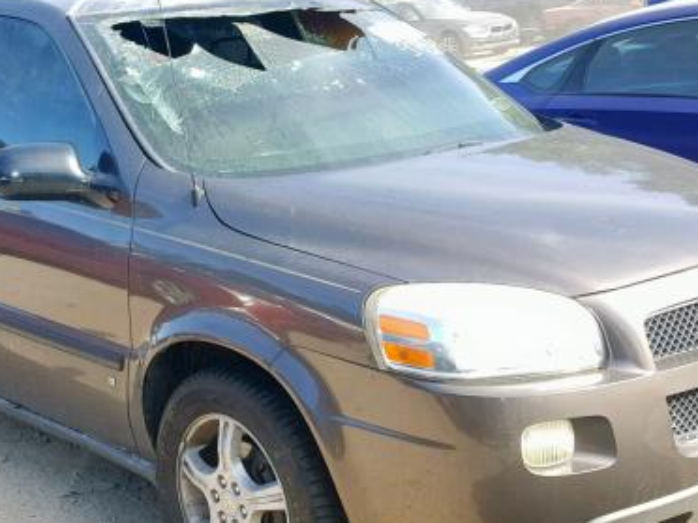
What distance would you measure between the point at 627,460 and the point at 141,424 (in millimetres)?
1476

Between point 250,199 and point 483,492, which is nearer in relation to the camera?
point 483,492

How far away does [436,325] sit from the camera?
2.77 meters

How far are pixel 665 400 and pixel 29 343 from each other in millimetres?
2096

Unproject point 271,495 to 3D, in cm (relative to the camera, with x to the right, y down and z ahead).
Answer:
(-20, 62, 316)

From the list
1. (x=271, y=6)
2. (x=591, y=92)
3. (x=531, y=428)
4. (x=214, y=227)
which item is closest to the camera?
(x=531, y=428)

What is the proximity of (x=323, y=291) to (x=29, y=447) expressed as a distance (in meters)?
2.38

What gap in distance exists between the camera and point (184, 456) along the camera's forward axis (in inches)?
134

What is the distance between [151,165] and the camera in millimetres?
3498

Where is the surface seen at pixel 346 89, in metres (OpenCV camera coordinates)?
(-0.01, -0.57, 3.95)

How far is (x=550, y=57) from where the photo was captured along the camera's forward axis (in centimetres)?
648

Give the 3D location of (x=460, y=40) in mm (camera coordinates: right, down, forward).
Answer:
(2136, -4248, 23145)

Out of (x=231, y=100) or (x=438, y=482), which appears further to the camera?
(x=231, y=100)

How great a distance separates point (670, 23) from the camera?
598cm

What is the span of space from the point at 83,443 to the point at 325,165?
1.22m

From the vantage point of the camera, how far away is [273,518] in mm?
3264

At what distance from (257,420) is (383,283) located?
521 millimetres

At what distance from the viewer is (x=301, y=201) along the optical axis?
3.26 m

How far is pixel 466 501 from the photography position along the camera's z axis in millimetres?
2783

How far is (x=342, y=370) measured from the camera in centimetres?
287

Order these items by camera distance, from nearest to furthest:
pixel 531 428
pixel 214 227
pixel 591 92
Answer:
pixel 531 428
pixel 214 227
pixel 591 92

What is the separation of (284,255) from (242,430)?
1.63 ft

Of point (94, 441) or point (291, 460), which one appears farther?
point (94, 441)
